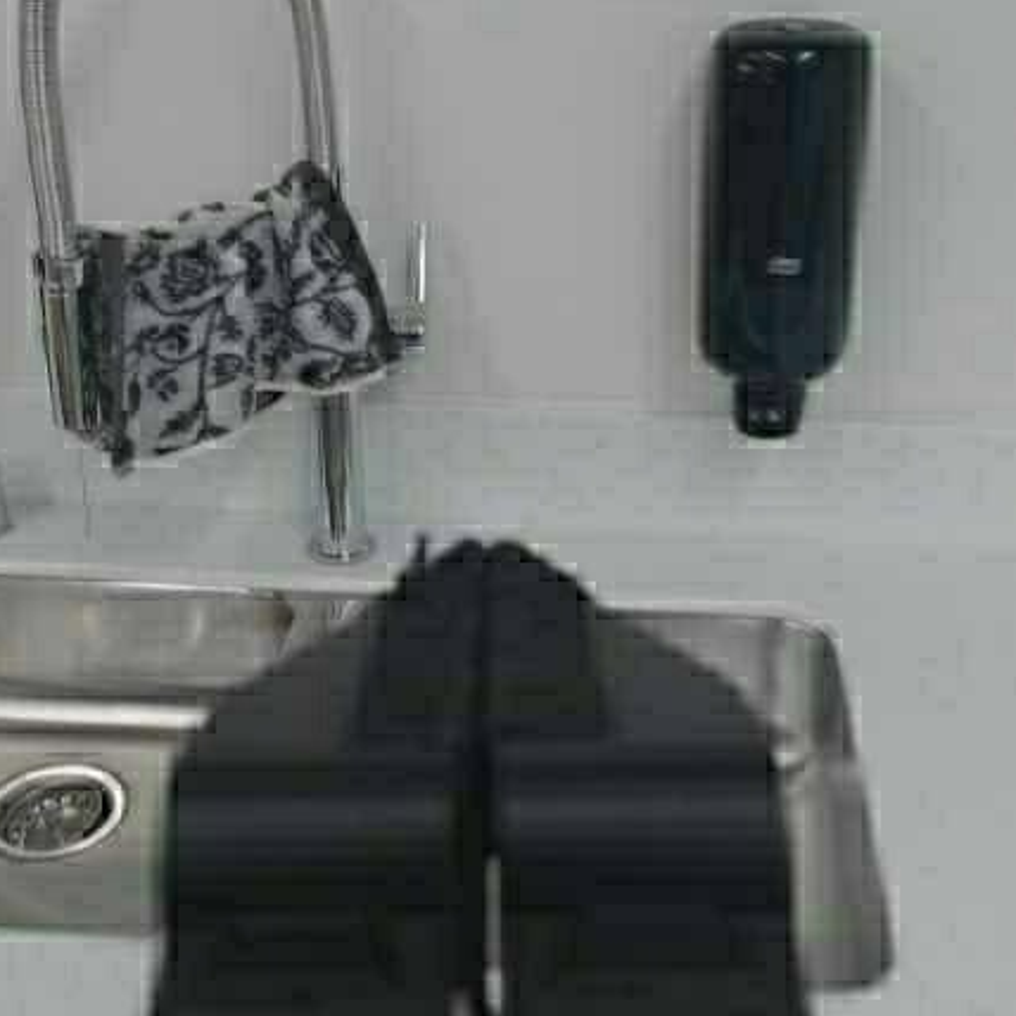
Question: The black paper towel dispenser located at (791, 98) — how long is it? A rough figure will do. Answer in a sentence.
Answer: At its longest, the black paper towel dispenser located at (791, 98) measures roughly 29 centimeters.

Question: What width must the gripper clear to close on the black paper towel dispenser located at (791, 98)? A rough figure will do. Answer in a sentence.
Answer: To fit around the black paper towel dispenser located at (791, 98), the fingers should spread 10 centimeters.

